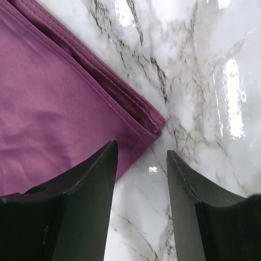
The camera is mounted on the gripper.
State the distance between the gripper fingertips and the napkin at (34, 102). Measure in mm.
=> ~84 mm
